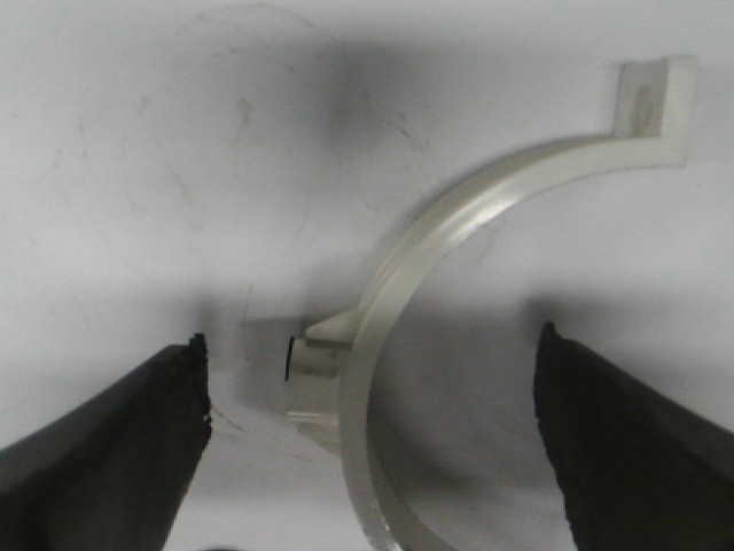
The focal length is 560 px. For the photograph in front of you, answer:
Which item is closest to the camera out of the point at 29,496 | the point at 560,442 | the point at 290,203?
the point at 29,496

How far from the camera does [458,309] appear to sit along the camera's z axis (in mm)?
135

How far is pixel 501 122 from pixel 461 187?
0.057 feet

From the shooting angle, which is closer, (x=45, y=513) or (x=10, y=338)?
(x=45, y=513)

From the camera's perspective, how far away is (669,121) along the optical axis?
0.381ft

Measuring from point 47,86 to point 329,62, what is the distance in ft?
0.204

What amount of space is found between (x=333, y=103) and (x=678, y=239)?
0.087 meters

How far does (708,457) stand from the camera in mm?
70

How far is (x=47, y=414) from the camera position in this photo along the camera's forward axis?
0.137m

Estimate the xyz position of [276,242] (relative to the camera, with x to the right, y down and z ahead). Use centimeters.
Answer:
(-2.1, -0.2, 13.2)

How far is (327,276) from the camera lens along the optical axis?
133mm

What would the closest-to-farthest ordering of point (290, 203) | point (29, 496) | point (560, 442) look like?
point (29, 496)
point (560, 442)
point (290, 203)

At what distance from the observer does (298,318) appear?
5.31 inches

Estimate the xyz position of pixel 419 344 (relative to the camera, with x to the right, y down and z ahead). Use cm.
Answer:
(1.2, 2.3, 13.7)

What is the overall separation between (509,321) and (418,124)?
0.052 metres

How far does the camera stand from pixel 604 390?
93 millimetres

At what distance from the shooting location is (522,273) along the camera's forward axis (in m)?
0.134

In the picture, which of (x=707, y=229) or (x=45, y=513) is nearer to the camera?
(x=45, y=513)

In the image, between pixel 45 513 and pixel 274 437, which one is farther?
pixel 274 437

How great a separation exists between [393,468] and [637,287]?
7.4 cm

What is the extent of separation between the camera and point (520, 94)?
127 millimetres

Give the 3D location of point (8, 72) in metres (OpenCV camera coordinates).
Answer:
(-0.079, -0.039, 0.124)

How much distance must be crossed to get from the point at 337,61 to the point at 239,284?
0.056 meters
